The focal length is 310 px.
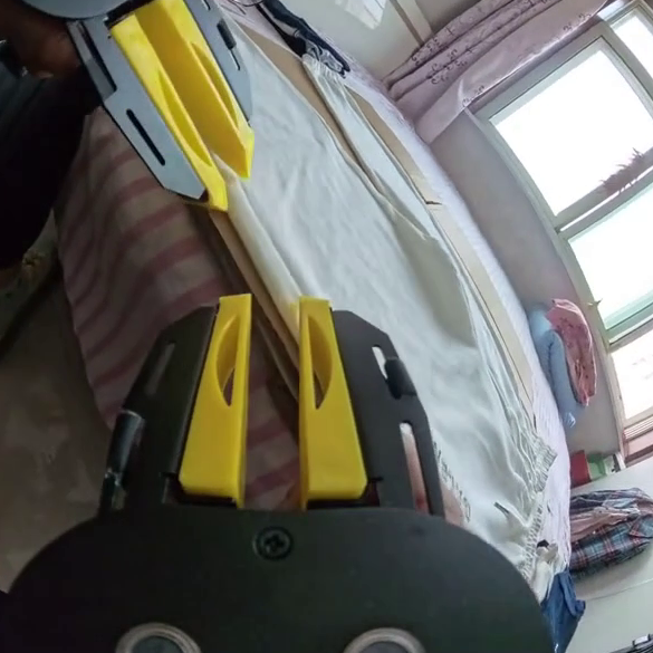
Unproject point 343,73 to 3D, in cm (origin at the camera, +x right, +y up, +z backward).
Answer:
(10.7, 100.9, -102.9)

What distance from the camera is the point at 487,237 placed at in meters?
2.253

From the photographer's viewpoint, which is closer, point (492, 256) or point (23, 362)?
point (23, 362)

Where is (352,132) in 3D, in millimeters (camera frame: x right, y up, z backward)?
(73, 443, -648)

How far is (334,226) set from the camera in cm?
36.8

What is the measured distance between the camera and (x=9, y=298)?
44.1cm

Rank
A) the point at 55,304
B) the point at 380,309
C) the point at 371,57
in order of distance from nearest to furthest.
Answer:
the point at 380,309, the point at 55,304, the point at 371,57

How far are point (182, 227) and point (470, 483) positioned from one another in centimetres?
41.5

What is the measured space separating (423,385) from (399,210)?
349 mm

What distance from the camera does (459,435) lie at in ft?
1.121

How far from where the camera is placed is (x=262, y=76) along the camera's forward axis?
425 mm

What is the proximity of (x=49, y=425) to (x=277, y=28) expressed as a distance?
4.928ft

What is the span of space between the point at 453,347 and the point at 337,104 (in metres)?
0.666

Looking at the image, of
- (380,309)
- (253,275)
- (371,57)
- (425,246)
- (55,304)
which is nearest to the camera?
(253,275)

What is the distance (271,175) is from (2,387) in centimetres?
83.7

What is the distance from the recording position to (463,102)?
1950 mm

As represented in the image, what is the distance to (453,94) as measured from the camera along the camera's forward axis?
1916 mm

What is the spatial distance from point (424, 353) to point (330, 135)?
1.287 ft

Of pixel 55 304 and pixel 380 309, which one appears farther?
pixel 55 304

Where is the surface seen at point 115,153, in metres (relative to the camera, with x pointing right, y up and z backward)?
(-0.214, 0.181, -0.248)

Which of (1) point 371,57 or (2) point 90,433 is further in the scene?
(1) point 371,57

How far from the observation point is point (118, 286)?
29.0 centimetres

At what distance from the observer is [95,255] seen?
1.039ft
